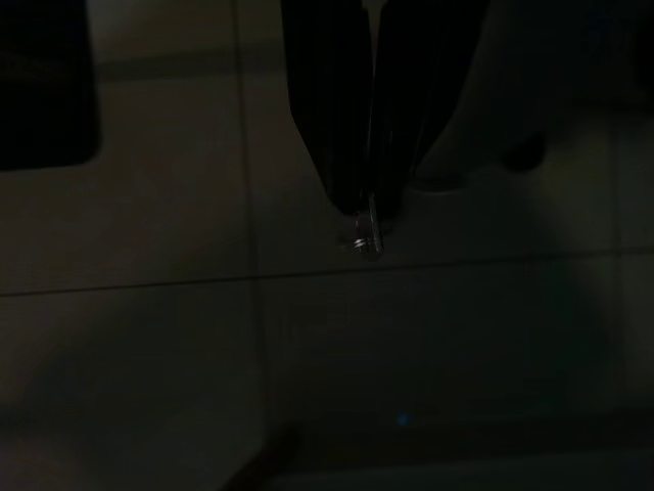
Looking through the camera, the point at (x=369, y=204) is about 10.0 cm away.
